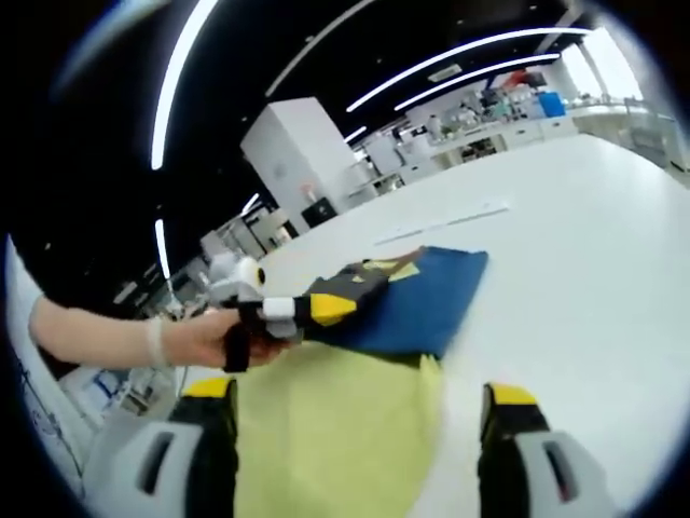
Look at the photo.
The camera's distance to the point at (415, 158) is greater than its distance to the point at (387, 331) by 179.0 centimetres.
The range from the camera to the point at (273, 106) is 223.0 centimetres.
The depth of the point at (297, 186) is 284.9 centimetres.
When the point at (294, 303) and the point at (544, 336) are compared by camera distance, the farther is the point at (294, 303).
The point at (253, 432) lies at roughly 19.2 centimetres from the camera.
